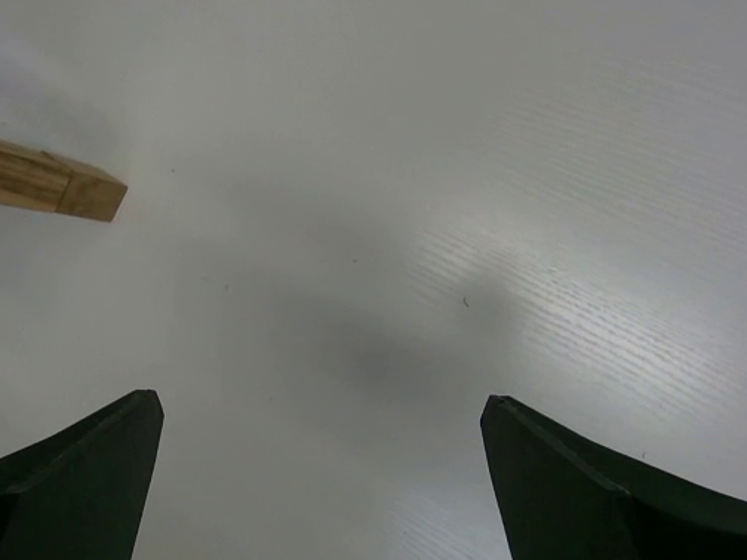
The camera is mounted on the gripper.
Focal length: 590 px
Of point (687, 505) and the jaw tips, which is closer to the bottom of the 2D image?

Point (687, 505).

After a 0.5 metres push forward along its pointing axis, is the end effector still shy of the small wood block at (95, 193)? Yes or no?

No.

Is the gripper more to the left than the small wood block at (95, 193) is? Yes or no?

No.

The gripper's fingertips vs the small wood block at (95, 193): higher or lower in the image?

Lower.

